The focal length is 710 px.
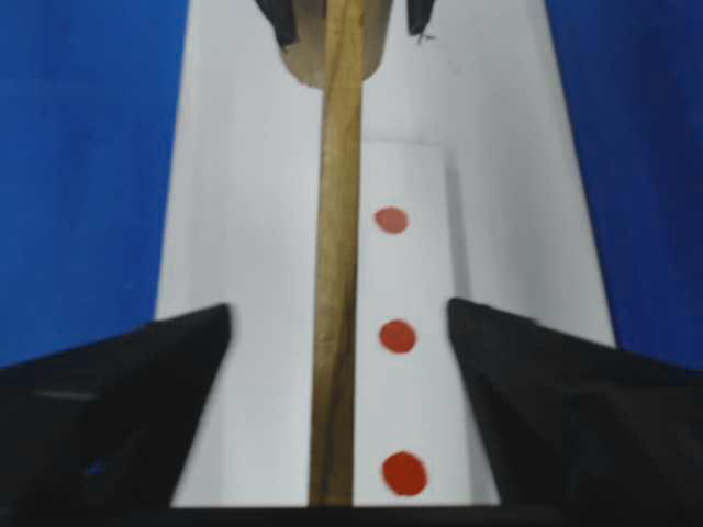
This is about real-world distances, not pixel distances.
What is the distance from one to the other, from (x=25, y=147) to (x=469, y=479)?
278mm

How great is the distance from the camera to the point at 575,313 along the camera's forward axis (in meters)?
0.359

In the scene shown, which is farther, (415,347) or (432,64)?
(432,64)

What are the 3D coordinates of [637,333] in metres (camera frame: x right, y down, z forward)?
(0.145, 0.030, 0.355)

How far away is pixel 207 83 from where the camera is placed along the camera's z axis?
0.403m

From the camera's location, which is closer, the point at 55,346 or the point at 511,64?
the point at 55,346

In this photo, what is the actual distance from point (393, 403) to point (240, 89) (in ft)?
0.659

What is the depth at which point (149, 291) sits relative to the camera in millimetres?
343

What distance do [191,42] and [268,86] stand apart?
0.182ft

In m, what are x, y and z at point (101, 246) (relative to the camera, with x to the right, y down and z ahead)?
(-0.120, -0.013, 0.351)

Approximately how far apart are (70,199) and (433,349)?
19.6 cm

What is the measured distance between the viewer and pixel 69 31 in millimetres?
413

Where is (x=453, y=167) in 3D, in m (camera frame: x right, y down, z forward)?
(0.058, -0.058, 0.391)

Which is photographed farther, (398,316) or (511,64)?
(511,64)

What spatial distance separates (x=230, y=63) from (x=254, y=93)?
2.6 cm

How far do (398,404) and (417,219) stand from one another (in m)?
0.096

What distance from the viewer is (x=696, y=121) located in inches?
16.04

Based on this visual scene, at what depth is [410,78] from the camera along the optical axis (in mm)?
418

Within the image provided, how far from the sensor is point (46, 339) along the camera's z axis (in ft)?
1.075

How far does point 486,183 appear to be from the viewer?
389mm

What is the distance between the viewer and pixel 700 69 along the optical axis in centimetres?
41.4
